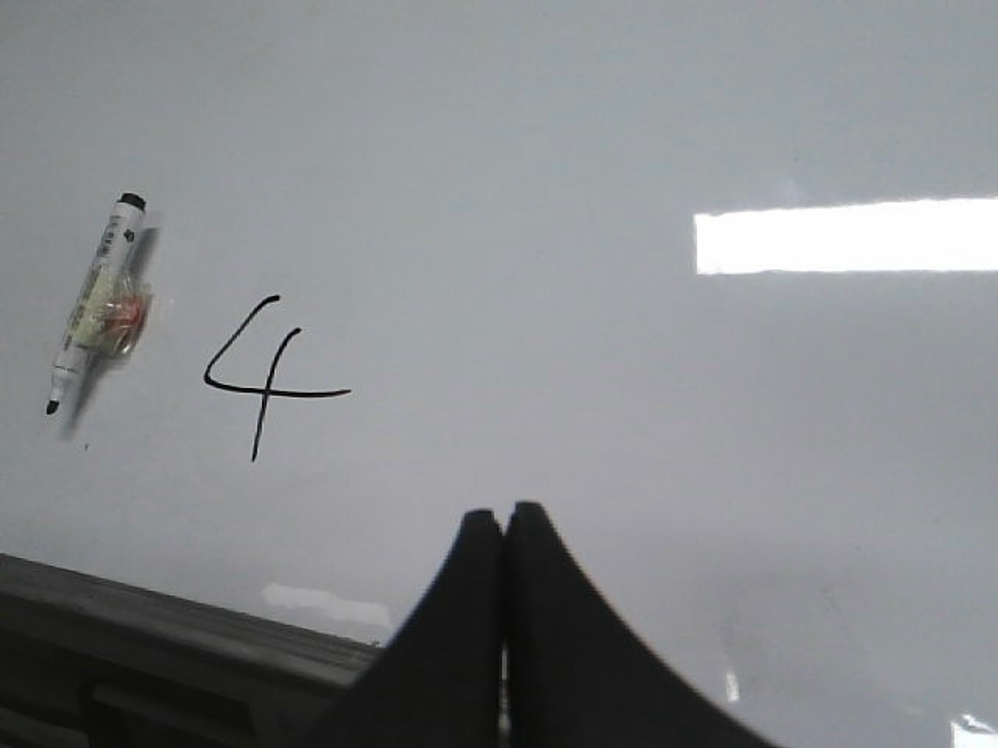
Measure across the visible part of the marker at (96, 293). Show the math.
Real span ≈ 13.2 cm
Opposite edges: (55, 411), (132, 194)
Span in pixels = sqrt((132 - 55)^2 + (411 - 194)^2) = 230 px
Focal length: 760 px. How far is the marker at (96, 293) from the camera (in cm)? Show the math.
Distance = focal length * real span / span in pixels = 760 * 13.2 / 230 = 43.6 cm
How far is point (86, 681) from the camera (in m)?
0.407
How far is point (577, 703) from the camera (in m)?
0.067
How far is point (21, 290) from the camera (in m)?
0.497
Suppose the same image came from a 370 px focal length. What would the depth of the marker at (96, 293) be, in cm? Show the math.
Distance = focal length * real span / span in pixels = 370 * 13.2 / 230 = 21.2 cm
